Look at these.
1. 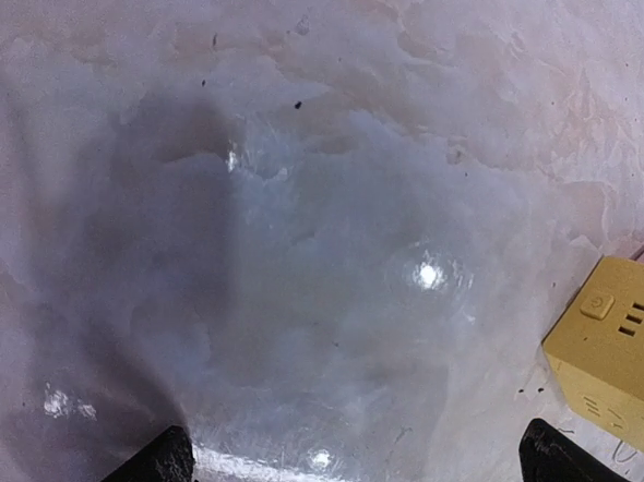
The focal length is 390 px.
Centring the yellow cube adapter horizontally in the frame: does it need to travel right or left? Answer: left
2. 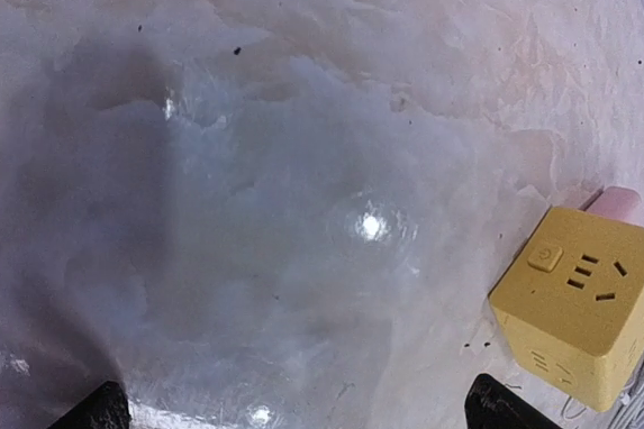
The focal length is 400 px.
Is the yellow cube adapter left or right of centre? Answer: right
